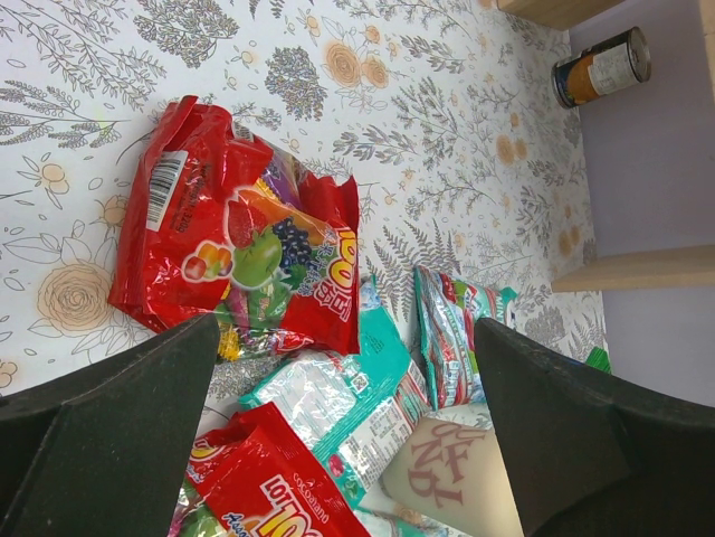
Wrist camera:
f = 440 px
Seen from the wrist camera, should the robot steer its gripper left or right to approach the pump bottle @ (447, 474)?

right

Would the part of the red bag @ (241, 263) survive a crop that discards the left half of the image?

no

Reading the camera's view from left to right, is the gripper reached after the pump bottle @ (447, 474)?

no

